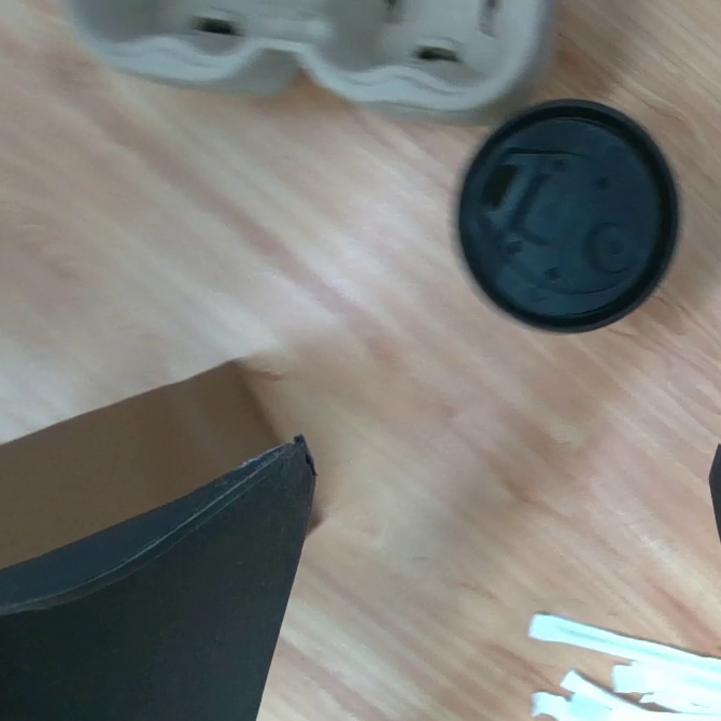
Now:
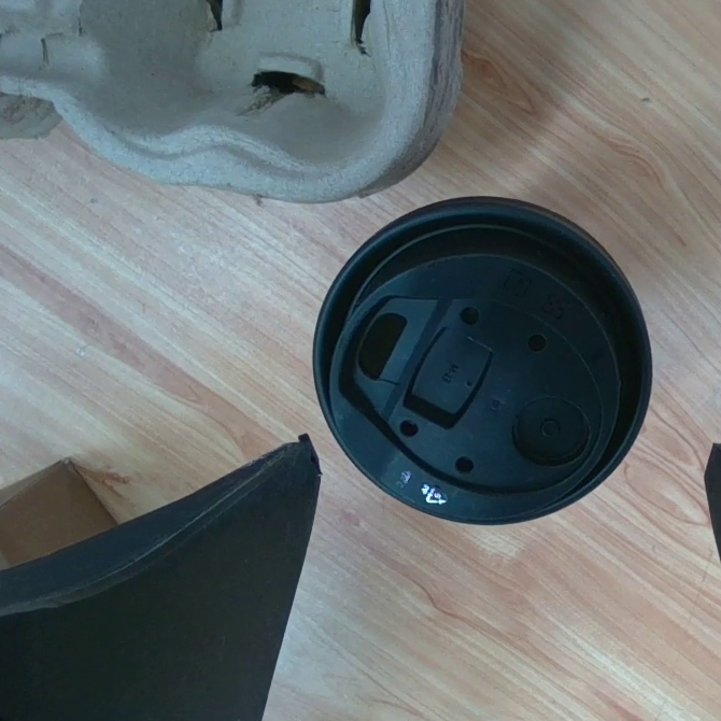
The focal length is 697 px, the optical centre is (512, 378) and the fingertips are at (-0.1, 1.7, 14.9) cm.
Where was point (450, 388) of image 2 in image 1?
[543, 221]
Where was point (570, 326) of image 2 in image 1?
[625, 171]
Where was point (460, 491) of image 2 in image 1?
[548, 292]
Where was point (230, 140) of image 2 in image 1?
[406, 73]
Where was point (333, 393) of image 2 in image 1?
[468, 219]
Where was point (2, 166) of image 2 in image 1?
[226, 130]
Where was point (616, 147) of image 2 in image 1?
[659, 111]
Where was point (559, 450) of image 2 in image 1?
[614, 265]
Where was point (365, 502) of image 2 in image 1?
[459, 394]
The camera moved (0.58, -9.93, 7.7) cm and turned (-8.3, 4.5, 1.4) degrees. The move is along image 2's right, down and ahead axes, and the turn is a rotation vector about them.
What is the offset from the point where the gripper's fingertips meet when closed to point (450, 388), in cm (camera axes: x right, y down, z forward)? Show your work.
Match in image 1: (543, 221)
Lens distortion: small
With the camera's turn undone = (543, 221) rotated by (8.3, -4.5, -1.4) degrees = (483, 110)
Disparity in y = 110 − 388 = -278 px
Pixels from centre = 110 − 378 = -268 px
Depth = (focal length × move down − pixels from centre × move ahead) / disparity = (697 × (-9.93) − (-268) × 7.7) / (-278) = (-6921.21 − (-2063.6)) / (-278) = -4857.61 / (-278) = 17.5 cm
Right of the camera = (x − centre x) × depth / focal length = (450 − 512) × 17.5 / 697 = -1.6 cm
Down from the camera = (y − centre y) × depth / focal length = (388 − 378) × 17.5 / 697 = 0.3 cm
Offset = (right, down, depth) − fingertips = (-1.6, 0.3, 17.5) − (-0.1, 1.7, 14.9) = (-1.5, -1.4, 2.6) cm
Between the fingers? no
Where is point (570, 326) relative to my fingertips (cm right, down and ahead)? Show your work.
Match in image 1: (625, 171)
Lens distortion: small
With the camera's turn undone = (625, 171) rotated by (8.3, -4.5, -1.4) degrees = (567, 56)
Disparity in y = 56 − 326 = -270 px
Pixels from centre = 56 − 378 = -322 px
Depth = (focal length × move down − pixels from centre × move ahead) / disparity = (697 × (-9.93) − (-322) × 7.7) / (-270) = (-6921.21 − (-2479.4)) / (-270) = -4441.81 / (-270) = 16.5 cm
Right of the camera = (x − centre x) × depth / focal length = (570 − 512) × 16.5 / 697 = 1.4 cm
Down from the camera = (y − centre y) × depth / focal length = (326 − 378) × 16.5 / 697 = -1.2 cm
Offset = (right, down, depth) − fingertips = (1.4, -1.2, 16.5) − (-0.1, 1.7, 14.9) = (1.5, -2.9, 1.6) cm
Between the fingers? no
